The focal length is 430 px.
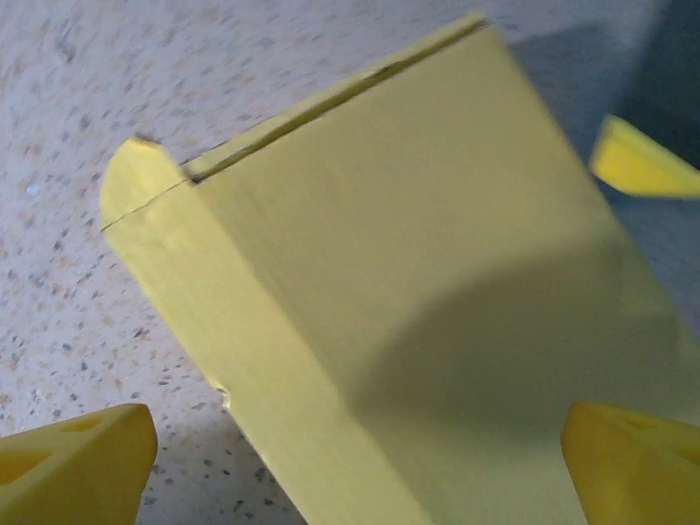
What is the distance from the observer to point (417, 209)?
0.15 metres

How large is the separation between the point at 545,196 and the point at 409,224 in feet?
0.19

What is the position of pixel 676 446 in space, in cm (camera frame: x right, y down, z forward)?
(5.3, 2.9, 6.9)

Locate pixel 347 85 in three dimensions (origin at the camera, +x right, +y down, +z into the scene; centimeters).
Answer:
(-0.2, -6.2, 14.7)

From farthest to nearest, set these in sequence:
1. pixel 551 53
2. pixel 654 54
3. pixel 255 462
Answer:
pixel 654 54
pixel 551 53
pixel 255 462

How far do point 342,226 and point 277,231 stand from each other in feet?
0.07

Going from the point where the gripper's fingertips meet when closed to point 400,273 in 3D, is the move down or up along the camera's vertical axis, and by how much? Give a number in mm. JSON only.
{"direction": "up", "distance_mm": 32}

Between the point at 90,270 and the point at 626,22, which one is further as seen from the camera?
the point at 626,22

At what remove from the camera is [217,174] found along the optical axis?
0.424ft

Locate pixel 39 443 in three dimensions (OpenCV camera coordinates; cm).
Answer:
(-5.4, 3.1, 7.3)

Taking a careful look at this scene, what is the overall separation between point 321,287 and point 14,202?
107 mm

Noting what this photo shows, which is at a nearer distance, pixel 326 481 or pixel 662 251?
pixel 326 481

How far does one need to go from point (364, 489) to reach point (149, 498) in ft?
0.24

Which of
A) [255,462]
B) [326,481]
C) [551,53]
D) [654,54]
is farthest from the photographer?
[654,54]

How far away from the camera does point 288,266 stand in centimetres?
13.1

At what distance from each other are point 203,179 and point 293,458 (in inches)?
3.42

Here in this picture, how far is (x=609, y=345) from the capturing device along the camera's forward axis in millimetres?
162

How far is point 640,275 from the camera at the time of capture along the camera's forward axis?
0.17 m

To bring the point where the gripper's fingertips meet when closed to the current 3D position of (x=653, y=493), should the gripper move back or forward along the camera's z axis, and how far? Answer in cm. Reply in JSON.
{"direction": "back", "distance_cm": 2.6}

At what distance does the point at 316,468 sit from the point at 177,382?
58mm

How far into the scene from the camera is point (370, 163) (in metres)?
0.14

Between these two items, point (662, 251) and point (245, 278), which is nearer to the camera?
point (245, 278)

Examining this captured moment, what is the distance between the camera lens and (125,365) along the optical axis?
0.14 metres

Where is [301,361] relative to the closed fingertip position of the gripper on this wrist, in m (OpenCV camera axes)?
(-0.016, -0.006, 0.035)

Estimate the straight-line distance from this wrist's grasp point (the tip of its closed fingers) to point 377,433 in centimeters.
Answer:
4.3

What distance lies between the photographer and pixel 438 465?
0.14 meters

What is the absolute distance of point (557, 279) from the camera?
0.16 m
